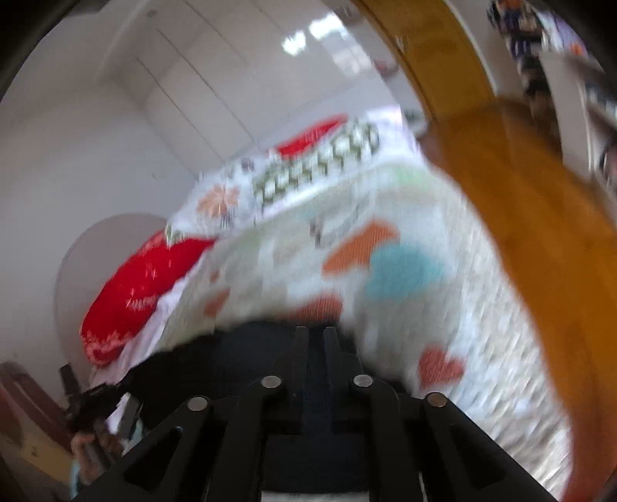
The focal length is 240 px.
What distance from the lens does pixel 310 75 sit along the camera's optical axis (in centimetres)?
146.2

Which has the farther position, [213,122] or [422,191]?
[213,122]

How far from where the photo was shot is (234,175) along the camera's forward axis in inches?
33.87

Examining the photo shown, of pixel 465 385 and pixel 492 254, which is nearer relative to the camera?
pixel 465 385

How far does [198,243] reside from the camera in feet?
2.839

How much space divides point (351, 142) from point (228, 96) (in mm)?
1916

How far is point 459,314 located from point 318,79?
2087 millimetres

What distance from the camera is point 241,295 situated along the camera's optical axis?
465 mm

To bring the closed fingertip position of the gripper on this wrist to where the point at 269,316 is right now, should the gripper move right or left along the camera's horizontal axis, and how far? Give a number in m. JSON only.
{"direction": "left", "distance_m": 0.062}

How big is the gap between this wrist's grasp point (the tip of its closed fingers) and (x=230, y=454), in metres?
0.087

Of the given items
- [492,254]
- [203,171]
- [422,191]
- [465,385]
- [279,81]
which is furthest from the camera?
[203,171]

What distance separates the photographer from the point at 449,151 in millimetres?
1402

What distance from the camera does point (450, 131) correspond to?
1.607 m

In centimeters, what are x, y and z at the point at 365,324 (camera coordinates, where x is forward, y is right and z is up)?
(24.4, 5.9, -5.4)

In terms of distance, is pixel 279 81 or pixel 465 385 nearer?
pixel 465 385

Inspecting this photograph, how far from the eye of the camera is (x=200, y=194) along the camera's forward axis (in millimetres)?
836

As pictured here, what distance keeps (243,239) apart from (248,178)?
0.323m

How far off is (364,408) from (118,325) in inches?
43.84

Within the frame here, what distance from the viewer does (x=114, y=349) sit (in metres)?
0.785

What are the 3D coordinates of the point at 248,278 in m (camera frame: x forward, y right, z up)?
(0.500, -0.133, -0.009)

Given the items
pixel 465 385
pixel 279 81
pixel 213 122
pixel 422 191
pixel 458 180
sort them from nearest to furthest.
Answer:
pixel 465 385 < pixel 422 191 < pixel 458 180 < pixel 279 81 < pixel 213 122

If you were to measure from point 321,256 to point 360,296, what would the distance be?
4.82 inches

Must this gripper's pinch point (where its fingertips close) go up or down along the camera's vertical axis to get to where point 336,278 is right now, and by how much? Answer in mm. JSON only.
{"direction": "up", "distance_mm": 30}

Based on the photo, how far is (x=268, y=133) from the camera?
1912mm

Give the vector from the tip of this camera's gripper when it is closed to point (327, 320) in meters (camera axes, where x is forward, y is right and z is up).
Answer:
(0.147, 0.019, -0.018)

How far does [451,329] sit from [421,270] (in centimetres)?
8.1

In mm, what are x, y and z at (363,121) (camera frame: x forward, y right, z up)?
(535, 143, 410)
